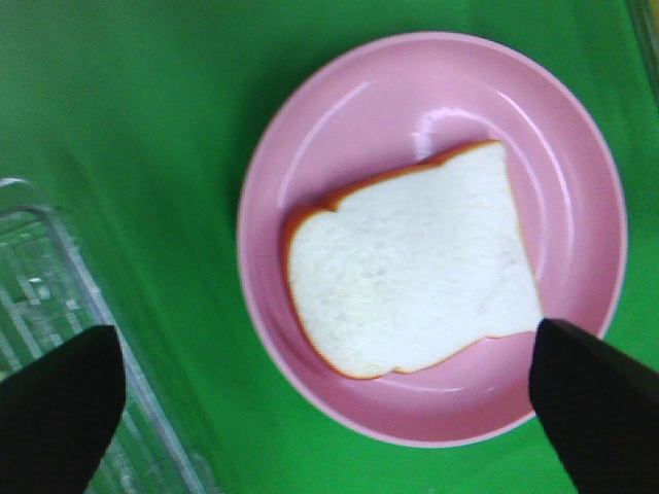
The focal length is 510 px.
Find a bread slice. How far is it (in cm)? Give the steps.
Location: (408, 270)
Edges: (294, 307), (520, 232)
Apparent size = sqrt((520 - 294)**2 + (307 - 232)**2) = 238 px
Actual size ~ 12.6 cm
Distance = focal length * actual size / apparent size = 510 * 12.6 / 238 = 27.0 cm
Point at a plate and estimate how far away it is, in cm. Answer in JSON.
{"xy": [410, 97], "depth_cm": 26.8}
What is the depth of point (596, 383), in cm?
9.7
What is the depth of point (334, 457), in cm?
29.1
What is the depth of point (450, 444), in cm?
26.7
